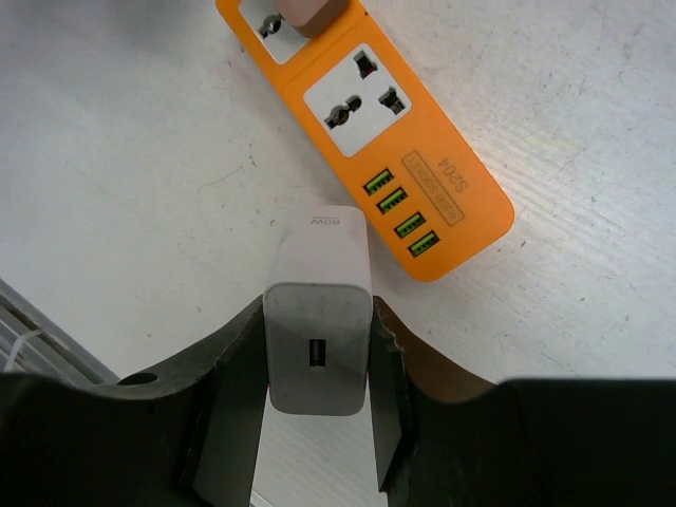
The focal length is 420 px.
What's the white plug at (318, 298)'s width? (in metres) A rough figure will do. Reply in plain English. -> For the white plug at (318, 298), the width is 0.03m.
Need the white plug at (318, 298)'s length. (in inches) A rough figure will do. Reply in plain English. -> The length of the white plug at (318, 298) is about 3in.
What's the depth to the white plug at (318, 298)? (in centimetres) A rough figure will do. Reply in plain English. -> The white plug at (318, 298) appears at a camera distance of 12cm.
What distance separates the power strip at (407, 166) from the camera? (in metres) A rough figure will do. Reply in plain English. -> Relative to the camera, the power strip at (407, 166) sits at a depth of 0.16m.
